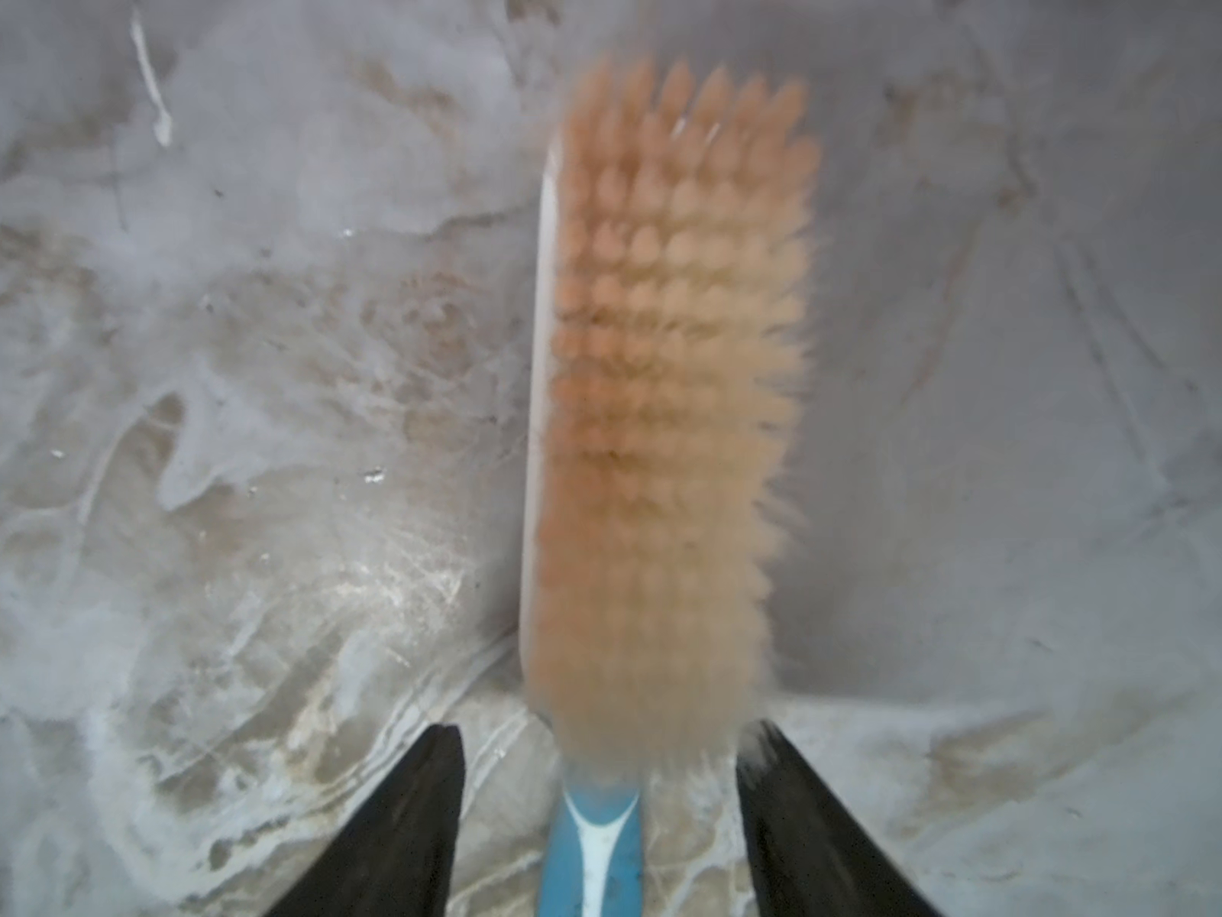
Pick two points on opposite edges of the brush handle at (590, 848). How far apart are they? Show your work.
Actual span ≈ 2.1 cm
Endpoints: (547, 848), (641, 848)
Apparent span = 641 − 547 = 94 px
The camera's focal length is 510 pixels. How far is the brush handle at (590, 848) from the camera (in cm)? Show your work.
Distance from the camera = focal length × actual span / apparent span = 510 × 2.1 / 94 = 11.4 cm
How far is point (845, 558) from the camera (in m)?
0.101
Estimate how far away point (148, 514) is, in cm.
9.9
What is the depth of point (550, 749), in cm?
11.2
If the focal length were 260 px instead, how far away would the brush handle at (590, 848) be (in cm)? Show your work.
Distance from the camera = focal length × actual span / apparent span = 260 × 2.1 / 94 = 5.8 cm
